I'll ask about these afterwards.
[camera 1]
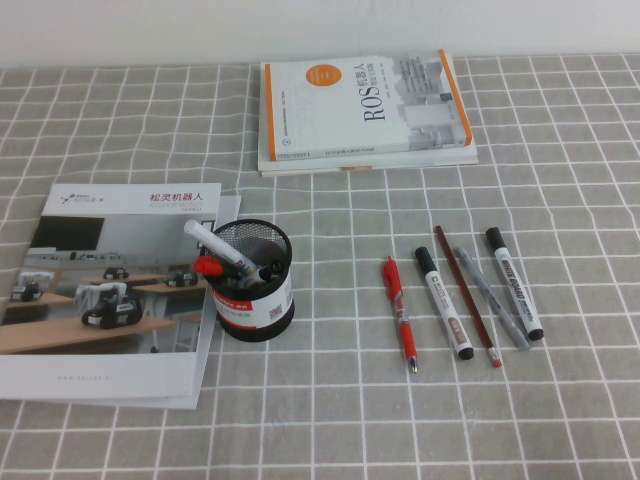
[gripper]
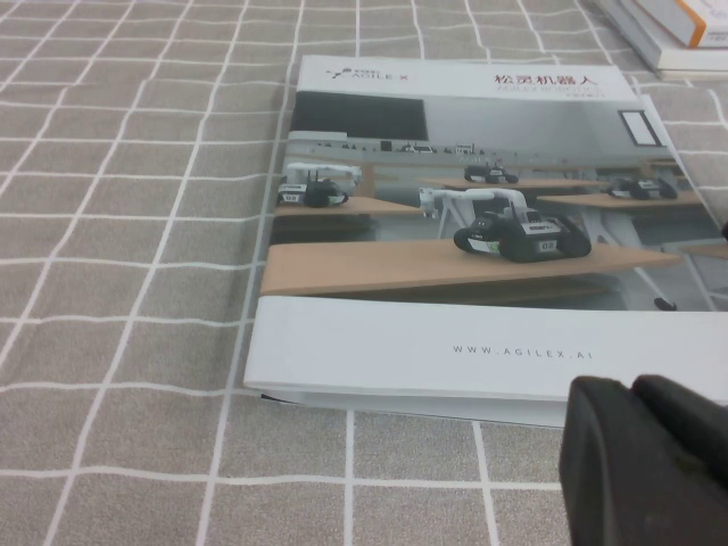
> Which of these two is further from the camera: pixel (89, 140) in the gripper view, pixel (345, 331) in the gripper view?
Pixel (89, 140) in the gripper view.
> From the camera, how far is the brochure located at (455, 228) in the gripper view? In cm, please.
Around 31.1 centimeters.
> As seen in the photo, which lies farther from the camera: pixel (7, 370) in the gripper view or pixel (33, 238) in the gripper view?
Pixel (33, 238) in the gripper view.
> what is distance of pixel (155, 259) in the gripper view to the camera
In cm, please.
Around 33.7 centimeters.
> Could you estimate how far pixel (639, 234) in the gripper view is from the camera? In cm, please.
Around 30.9 centimeters.
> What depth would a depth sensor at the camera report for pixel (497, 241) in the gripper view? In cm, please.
Around 30.1 centimeters.
